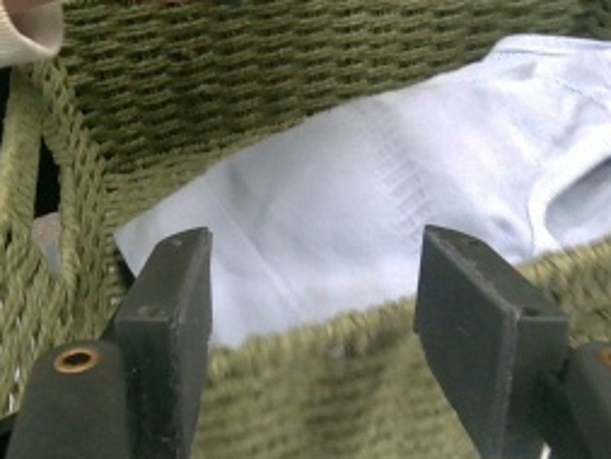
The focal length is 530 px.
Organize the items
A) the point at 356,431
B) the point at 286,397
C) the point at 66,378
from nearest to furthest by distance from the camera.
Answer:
the point at 66,378 → the point at 286,397 → the point at 356,431

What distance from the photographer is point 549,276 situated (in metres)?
0.13

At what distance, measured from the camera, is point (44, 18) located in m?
0.23

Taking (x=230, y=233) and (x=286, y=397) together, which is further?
(x=230, y=233)

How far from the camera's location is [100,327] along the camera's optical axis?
0.818 feet

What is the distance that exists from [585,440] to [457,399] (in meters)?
0.03

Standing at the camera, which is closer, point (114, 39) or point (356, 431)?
point (356, 431)

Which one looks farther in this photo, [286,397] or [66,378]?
[286,397]

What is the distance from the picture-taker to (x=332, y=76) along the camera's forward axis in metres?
0.36

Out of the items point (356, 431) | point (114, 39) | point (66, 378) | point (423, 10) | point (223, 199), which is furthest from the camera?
point (423, 10)

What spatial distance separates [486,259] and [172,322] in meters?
0.05

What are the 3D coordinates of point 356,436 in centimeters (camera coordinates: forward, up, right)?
(15.4, -6.1, 1.5)

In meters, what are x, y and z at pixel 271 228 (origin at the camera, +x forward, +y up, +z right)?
(0.246, 0.000, -0.016)

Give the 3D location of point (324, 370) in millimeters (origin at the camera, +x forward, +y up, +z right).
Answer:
(125, -34, 4)

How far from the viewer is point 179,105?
13.47 inches

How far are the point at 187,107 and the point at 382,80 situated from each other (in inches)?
5.47

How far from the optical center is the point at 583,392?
6.6cm

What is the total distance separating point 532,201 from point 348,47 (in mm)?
173

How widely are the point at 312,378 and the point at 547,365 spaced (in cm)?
6.3

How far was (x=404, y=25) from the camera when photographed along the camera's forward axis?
1.161ft

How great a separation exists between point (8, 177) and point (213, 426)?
11.8 centimetres

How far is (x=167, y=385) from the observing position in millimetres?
72

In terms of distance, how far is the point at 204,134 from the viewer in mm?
361
